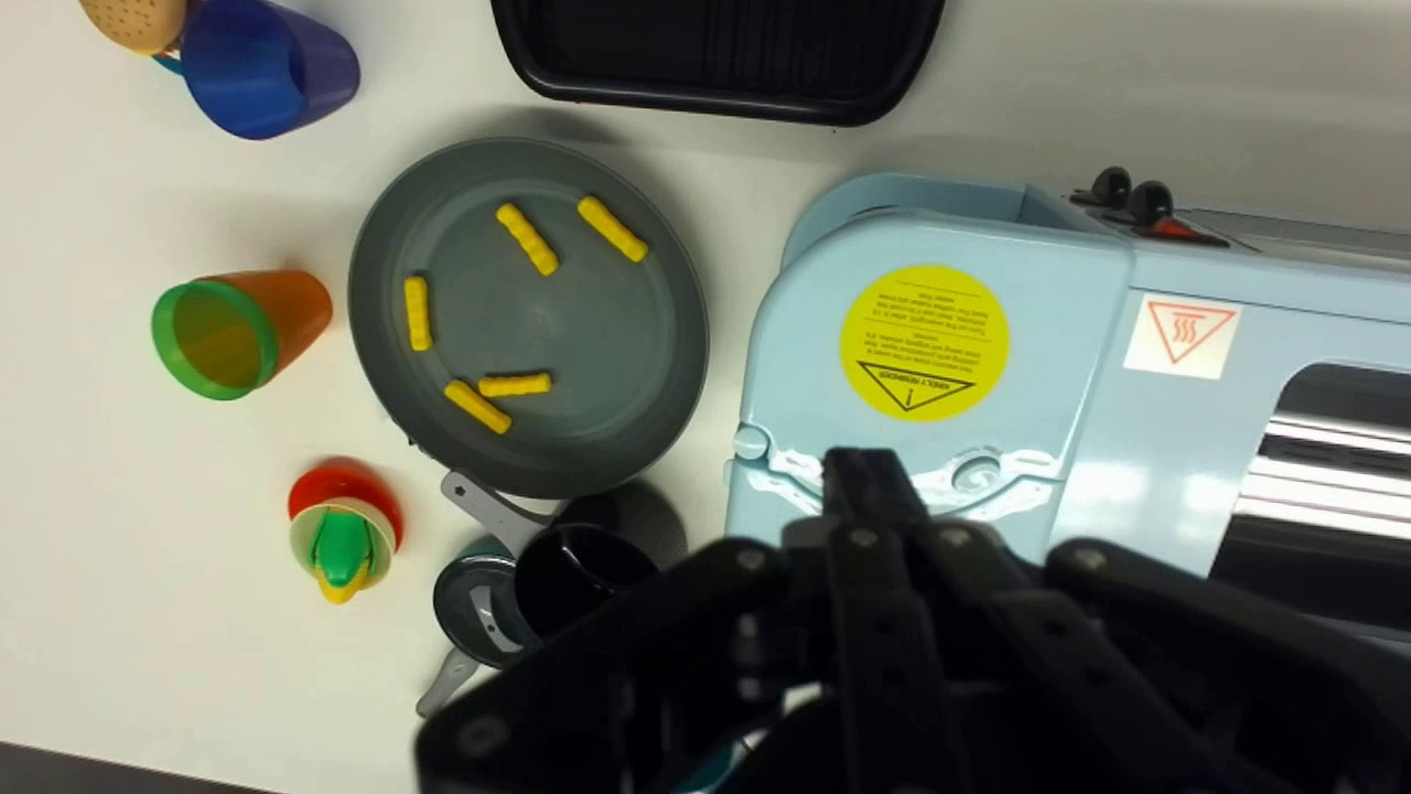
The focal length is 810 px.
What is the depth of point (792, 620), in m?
0.122
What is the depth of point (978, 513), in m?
0.344
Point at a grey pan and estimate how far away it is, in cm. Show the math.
Position in the image: (529, 321)
Edge pixels: (351, 318), (707, 318)
Apparent size = 707 - 351 = 356 px
Actual size ≈ 25.5 cm
Depth = focal length × actual size / apparent size = 810 × 25.5 / 356 = 58.0 cm
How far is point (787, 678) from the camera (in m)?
0.126
